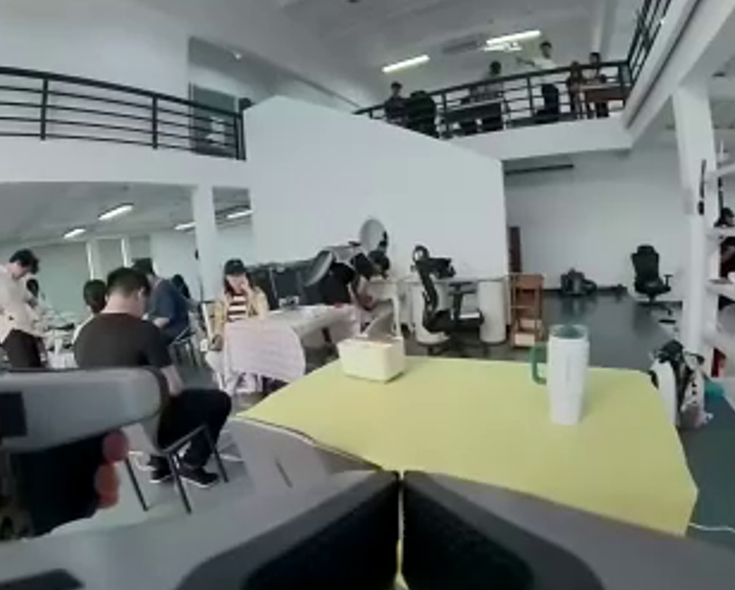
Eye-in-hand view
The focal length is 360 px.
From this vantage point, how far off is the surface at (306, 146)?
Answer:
~4.99 m
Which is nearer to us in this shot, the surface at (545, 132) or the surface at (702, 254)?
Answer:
The surface at (702, 254)
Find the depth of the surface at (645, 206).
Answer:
~5.05 m
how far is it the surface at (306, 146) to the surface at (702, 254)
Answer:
~4.90 m
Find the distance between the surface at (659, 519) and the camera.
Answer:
~0.48 m
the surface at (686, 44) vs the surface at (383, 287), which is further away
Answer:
The surface at (383, 287)
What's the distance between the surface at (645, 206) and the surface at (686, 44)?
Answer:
~4.20 m
